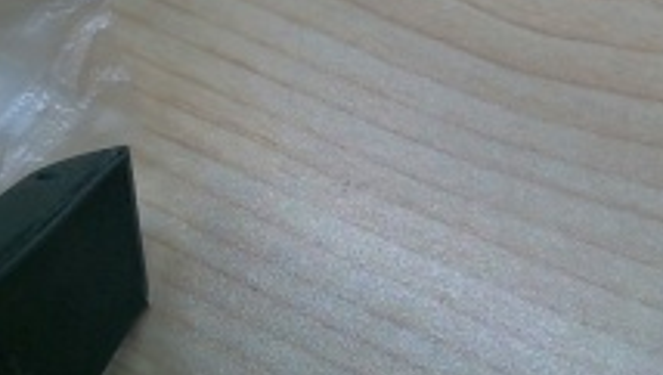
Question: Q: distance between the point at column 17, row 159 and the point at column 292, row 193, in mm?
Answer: Around 40 mm

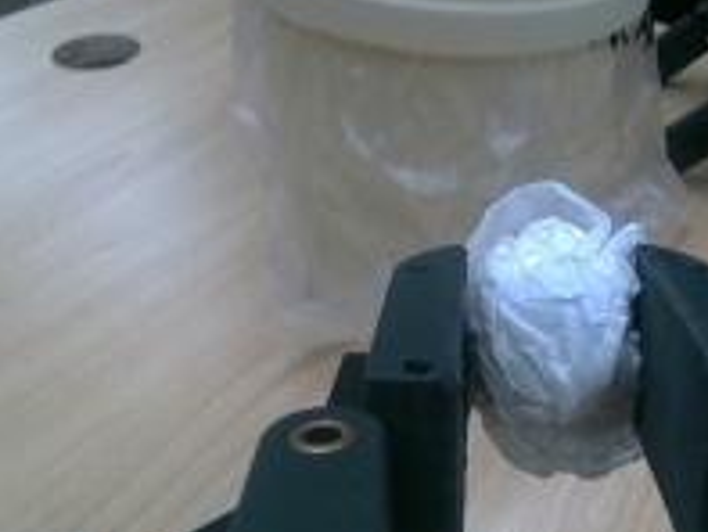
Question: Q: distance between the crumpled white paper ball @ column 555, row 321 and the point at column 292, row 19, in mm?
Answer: Around 158 mm

